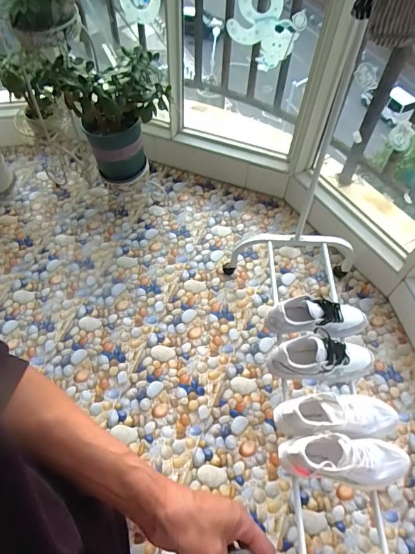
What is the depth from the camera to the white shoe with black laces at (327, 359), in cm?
112.1
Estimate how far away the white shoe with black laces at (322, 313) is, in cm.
117.7
